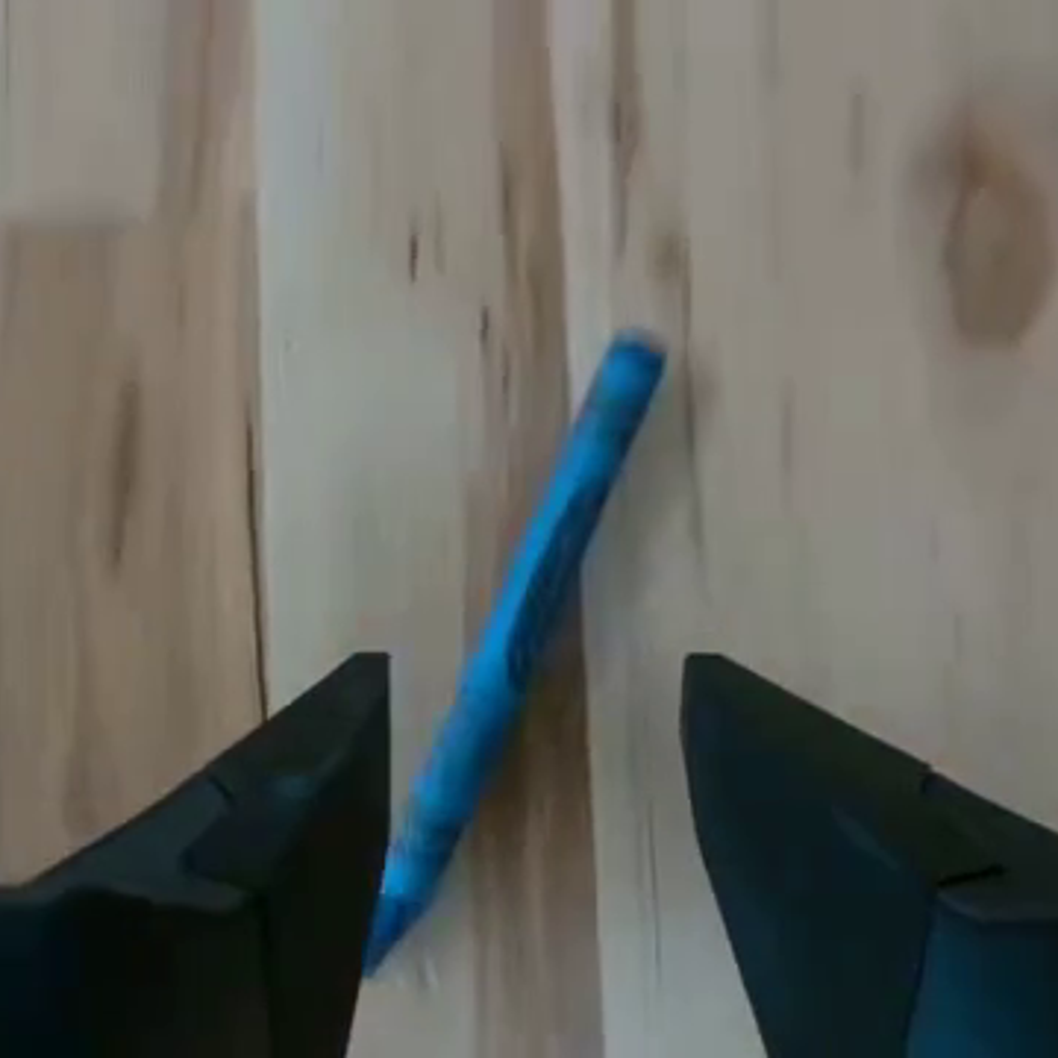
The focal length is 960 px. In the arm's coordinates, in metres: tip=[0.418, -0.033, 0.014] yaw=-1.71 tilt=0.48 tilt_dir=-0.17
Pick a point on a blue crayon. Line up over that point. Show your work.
Blue crayon: pixel (518, 630)
Where the gripper would land: (534, 696)
Error right in the image ≈ -0.002 m
Error up in the image ≈ 0.009 m
Image right, in the arm's axes = (cos(yaw), sin(yaw)) = (cos(-1.71), sin(-1.71)) = (-0.139, -0.990)
Image up, in the arm's axes = (-sin(yaw), cos(yaw)) = (0.990, -0.139)
Move = error right * image right + error up * image up = -0.002 * (-0.139, -0.990) + 0.009 * (0.990, -0.139) = (0.009, 0.001) m
New position = tip + move = (0.418, -0.033) + (0.009, 0.001) = (0.427, -0.032) m
Length of the move = sqrt(0.009^2 + 0.001^2) = 0.009 m
Lined up before the move (within 0.02 m)? 0.009 < 0.02, so yes
